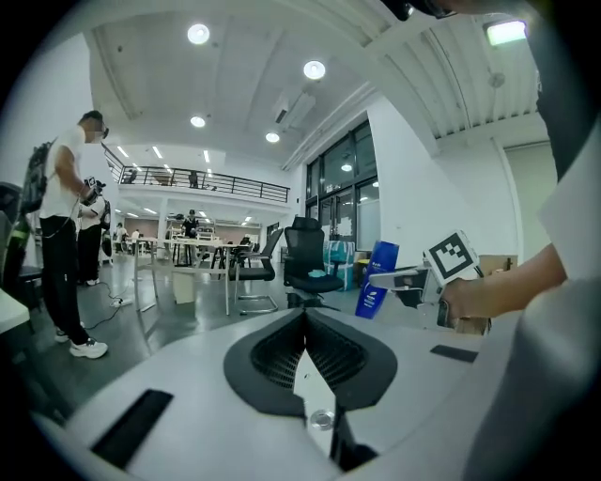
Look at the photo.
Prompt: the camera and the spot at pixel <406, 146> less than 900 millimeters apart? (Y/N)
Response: N

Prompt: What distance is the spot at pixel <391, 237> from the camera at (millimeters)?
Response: Approx. 2422 millimeters

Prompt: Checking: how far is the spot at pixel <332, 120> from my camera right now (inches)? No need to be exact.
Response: Approx. 140 inches

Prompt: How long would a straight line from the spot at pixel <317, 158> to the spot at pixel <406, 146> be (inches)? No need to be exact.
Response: Approx. 143 inches

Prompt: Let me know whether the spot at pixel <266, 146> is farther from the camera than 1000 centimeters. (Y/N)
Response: N

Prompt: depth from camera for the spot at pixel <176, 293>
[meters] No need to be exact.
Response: Approx. 1.23 meters

